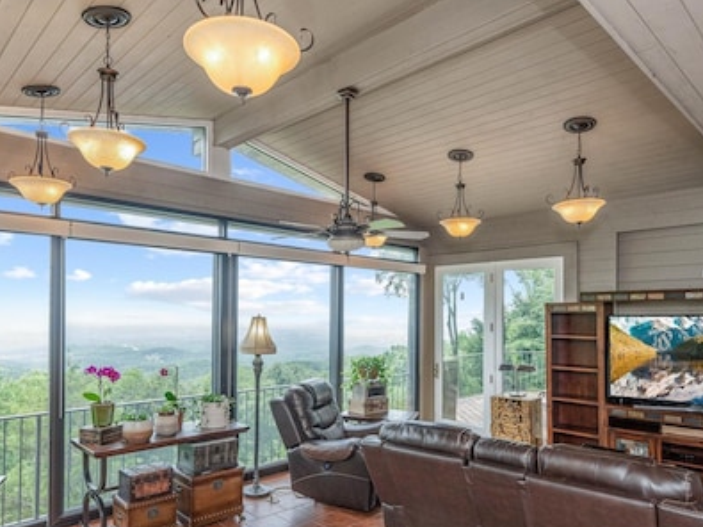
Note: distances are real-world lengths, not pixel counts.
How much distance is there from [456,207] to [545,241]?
42.2 inches

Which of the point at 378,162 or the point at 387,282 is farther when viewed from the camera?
the point at 387,282

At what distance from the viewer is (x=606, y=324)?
5.37 m

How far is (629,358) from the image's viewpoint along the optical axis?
17.2 feet

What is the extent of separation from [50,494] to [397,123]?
416 centimetres

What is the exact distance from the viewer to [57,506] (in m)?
3.86

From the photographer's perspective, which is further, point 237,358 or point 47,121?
point 237,358

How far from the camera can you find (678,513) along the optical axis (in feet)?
6.86

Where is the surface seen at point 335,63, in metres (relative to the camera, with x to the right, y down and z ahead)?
(-0.12, -1.35, 3.74)

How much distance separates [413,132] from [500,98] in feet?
3.00

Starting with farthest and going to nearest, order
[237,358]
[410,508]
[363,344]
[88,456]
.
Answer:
[363,344], [237,358], [88,456], [410,508]

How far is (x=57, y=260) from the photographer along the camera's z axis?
13.2 feet

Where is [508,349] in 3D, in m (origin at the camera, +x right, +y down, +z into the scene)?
(1.89, 1.07, 6.49)

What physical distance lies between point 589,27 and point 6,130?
4.00 metres

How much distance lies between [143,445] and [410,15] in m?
3.33

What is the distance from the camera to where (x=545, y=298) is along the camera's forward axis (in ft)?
20.5

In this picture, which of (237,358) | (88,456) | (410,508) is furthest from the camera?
(237,358)

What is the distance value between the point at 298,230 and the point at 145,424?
2.69 m

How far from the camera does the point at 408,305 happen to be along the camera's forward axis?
712 cm

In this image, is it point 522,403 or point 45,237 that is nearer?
point 45,237

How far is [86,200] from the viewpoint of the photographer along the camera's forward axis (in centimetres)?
424

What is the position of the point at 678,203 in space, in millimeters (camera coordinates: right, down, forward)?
(3121, -548, 5329)

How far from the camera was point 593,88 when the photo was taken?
397 cm
